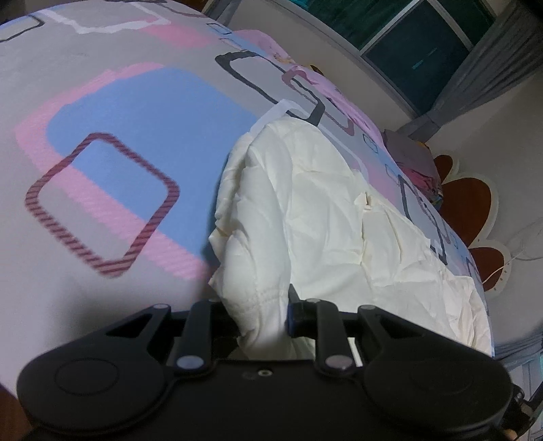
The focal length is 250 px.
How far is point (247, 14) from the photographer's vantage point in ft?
4.501

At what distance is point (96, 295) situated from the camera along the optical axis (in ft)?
0.423

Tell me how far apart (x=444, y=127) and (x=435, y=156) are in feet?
0.976

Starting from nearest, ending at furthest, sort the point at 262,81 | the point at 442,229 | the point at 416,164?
1. the point at 262,81
2. the point at 442,229
3. the point at 416,164

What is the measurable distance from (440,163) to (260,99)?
2.068m

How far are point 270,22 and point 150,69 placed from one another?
1754mm

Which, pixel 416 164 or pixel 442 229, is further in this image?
pixel 416 164

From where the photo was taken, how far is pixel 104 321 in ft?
0.407

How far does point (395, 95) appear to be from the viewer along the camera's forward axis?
1655 millimetres

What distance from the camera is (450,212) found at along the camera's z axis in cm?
147.0

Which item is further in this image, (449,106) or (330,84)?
(449,106)

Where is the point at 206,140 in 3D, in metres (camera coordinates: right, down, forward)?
(-0.065, -0.100, 0.262)

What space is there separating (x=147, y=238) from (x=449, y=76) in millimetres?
2410

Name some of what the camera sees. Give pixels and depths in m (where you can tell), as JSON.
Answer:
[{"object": "cream garment", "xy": [339, 217]}, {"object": "bed", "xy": [102, 153], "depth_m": 0.175}]

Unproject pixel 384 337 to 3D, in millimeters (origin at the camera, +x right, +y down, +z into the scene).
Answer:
(39, 35, 70)

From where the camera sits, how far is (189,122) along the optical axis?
26.1cm

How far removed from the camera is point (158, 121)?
0.233 metres

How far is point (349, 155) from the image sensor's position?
0.513 m
